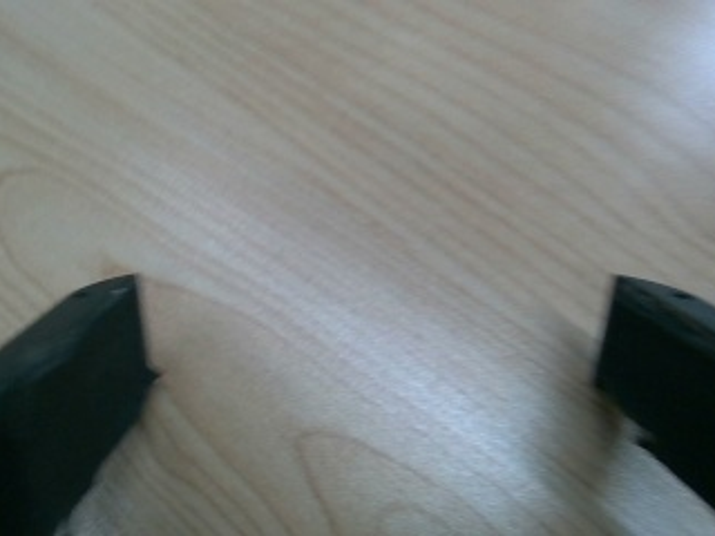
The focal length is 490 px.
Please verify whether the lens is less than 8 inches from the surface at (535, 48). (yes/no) yes
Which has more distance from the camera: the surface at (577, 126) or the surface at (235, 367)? the surface at (577, 126)
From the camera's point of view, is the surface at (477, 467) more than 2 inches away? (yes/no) yes
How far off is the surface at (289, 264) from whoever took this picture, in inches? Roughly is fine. about 4 inches
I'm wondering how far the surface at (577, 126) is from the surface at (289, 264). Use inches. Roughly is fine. about 3 inches
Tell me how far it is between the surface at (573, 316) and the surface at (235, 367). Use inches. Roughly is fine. about 3 inches
